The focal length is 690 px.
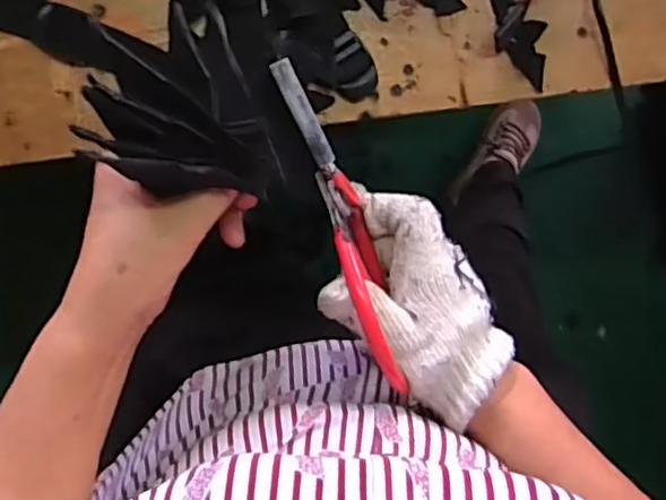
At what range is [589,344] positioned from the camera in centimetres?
120.9

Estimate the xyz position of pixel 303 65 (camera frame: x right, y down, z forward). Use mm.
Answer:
(-15, -92, 345)

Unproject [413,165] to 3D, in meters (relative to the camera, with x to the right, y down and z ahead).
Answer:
(0.140, -0.147, 1.202)

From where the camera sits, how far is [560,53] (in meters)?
0.476

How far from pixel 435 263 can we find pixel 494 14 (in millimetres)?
196

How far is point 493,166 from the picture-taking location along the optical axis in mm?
1126

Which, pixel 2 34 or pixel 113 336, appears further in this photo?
pixel 2 34

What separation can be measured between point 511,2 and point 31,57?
321 millimetres

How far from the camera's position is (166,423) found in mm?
463

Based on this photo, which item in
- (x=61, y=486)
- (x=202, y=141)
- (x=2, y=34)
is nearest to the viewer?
(x=202, y=141)

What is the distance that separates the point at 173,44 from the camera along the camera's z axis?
453mm

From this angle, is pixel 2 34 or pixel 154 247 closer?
pixel 154 247

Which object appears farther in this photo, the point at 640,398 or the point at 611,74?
the point at 640,398

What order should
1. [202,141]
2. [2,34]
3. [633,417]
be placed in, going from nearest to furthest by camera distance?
[202,141], [2,34], [633,417]

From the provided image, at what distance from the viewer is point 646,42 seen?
1.582 feet

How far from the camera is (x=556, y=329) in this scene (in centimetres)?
122.5

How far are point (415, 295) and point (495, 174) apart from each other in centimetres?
75.9

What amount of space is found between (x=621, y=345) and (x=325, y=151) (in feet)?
3.307

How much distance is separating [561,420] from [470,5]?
27.9cm

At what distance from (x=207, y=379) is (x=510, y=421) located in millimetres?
204

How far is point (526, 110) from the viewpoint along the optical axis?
45.39 inches

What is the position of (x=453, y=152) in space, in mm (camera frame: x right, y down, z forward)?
(210, -170, 1196)

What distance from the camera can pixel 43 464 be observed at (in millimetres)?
344
